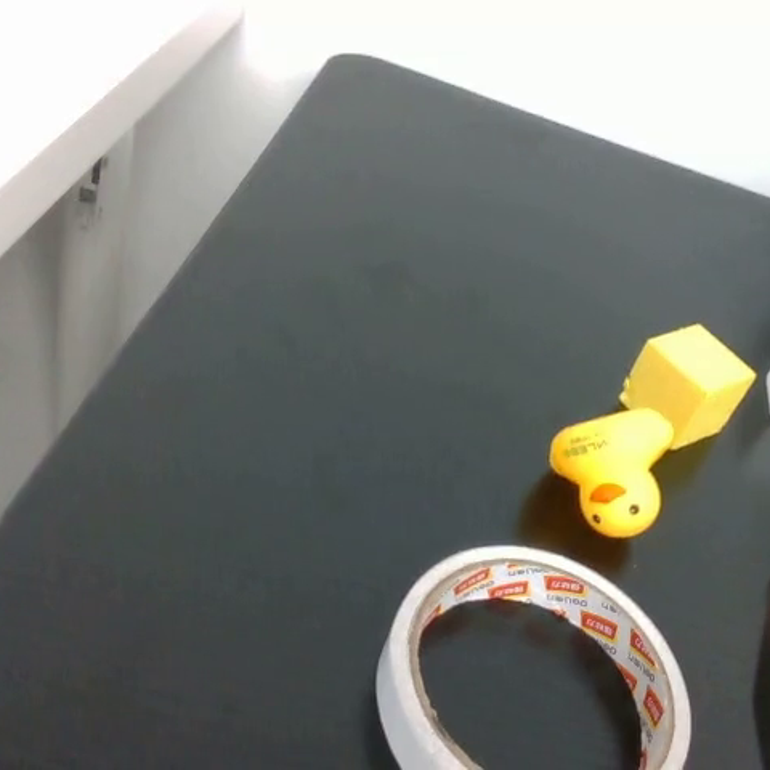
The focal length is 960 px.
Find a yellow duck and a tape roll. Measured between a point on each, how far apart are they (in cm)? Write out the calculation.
Yellow duck: pixel (607, 453), depth ≈ 36.4 cm
Tape roll: pixel (551, 581), depth ≈ 33.2 cm
Gap in the image plane ≈ 4.9 cm
Depth gap = 36.4 − 33.2 = 3.2 cm
Distance = √(gap in the image plane² + depth gap²) = √(4.9² + 3.2²) = 5.9 cm
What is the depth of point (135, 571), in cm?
30.7
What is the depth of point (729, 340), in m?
0.518
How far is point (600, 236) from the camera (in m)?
0.568
